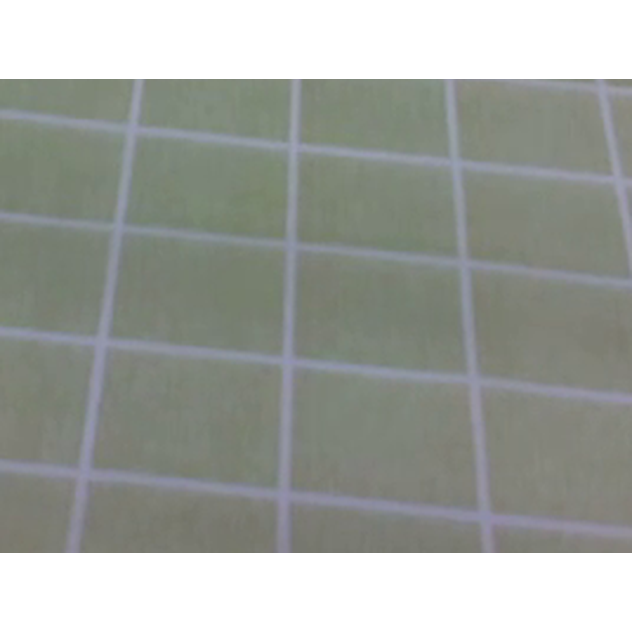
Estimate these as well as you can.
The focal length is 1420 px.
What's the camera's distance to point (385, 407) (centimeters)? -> About 38.1 cm.
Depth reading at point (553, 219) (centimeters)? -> About 43.6 cm.
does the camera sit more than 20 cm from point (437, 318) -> Yes.
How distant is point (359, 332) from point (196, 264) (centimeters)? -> About 5.0 cm.
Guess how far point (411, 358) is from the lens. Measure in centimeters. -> About 39.3 cm.
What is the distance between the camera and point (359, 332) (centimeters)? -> About 39.5 cm.
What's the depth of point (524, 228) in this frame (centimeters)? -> About 43.1 cm.
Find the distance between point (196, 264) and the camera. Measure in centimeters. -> About 40.2 cm.
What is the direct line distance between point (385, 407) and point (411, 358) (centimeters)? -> About 1.9 cm.
